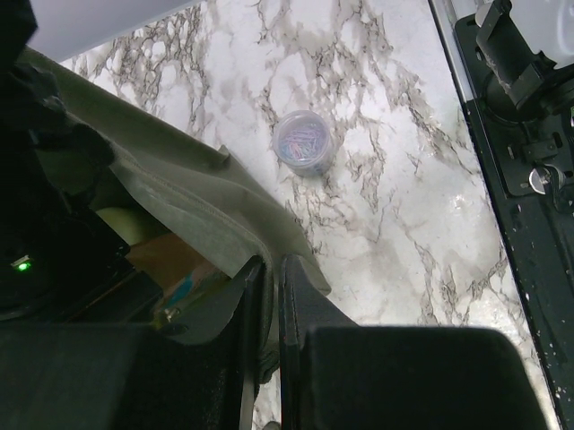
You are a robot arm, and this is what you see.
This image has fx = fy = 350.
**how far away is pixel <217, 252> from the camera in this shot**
Approximately 17.3 centimetres.

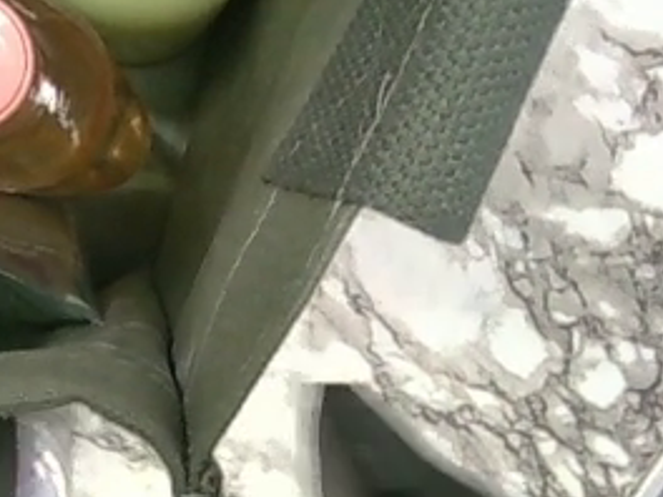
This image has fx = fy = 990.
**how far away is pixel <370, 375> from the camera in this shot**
Approximately 43.9 centimetres.

